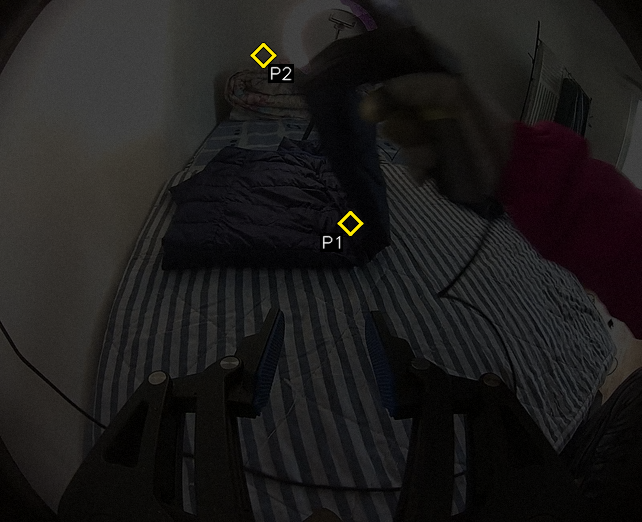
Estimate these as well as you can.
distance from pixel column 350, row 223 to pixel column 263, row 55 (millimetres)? 1492
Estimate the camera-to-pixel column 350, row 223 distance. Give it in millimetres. 384
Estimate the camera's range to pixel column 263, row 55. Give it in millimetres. 1159
